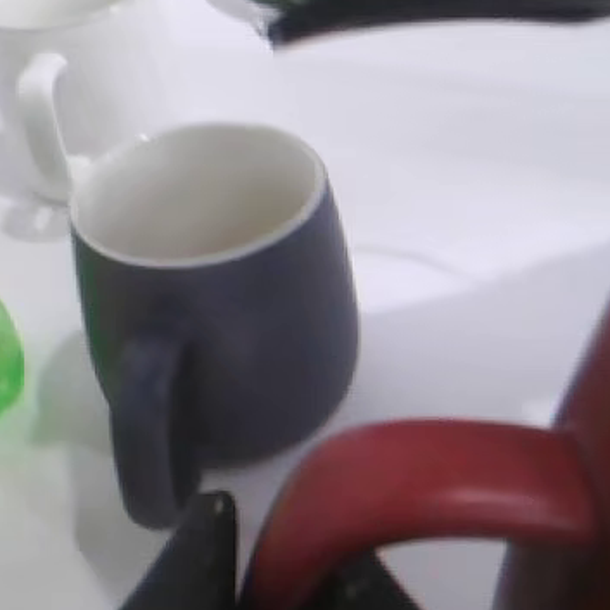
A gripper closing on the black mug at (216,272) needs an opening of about 3.2 in.
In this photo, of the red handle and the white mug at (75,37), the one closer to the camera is the red handle.
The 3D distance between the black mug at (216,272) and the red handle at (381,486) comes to 5.7 in.
